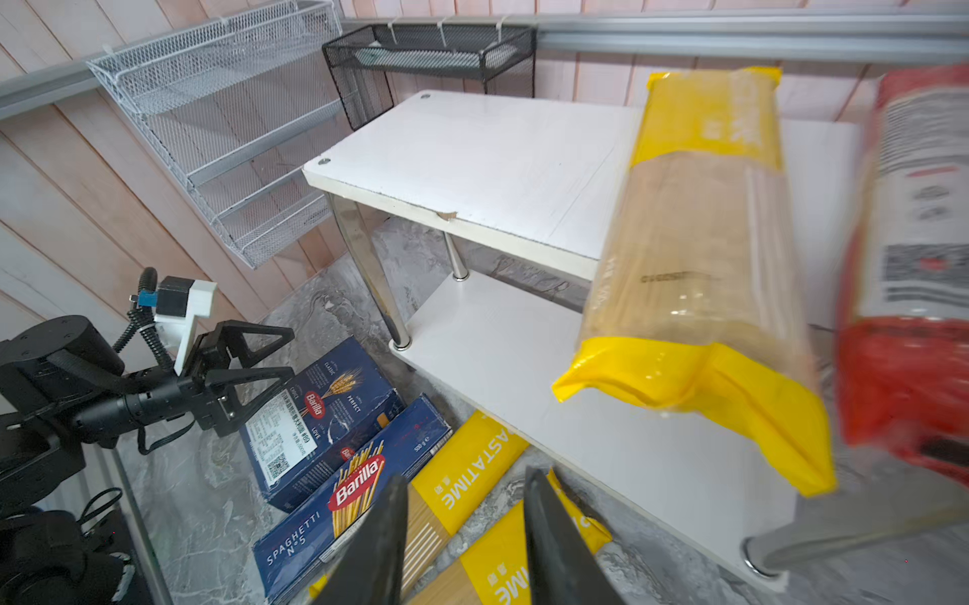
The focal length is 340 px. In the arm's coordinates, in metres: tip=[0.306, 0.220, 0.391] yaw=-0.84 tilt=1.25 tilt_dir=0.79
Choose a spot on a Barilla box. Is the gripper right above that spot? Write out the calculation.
Barilla box: pixel (338, 402)
Going straight down, the gripper lands at: (481, 523)
Gap right in the image ≈ -0.237 m
Gap up in the image ≈ 0.210 m
Image right, in the arm's axes = (cos(yaw), sin(yaw)) = (cos(-0.84), sin(-0.84)) = (0.667, -0.745)
Image up, in the arm's axes = (-sin(yaw), cos(yaw)) = (0.745, 0.667)
Move = gap right × image right + gap up × image up = -0.237 × (0.667, -0.745) + 0.210 × (0.745, 0.667) = (-0.002, 0.317) m
New position = tip + move = (0.306, 0.220) + (-0.002, 0.317) = (0.304, 0.537) m
Distance to move = √((-0.002)² + 0.317²) = 0.317 m
Lined up (within 0.02 m)? 0.317 ≥ 0.02, so no
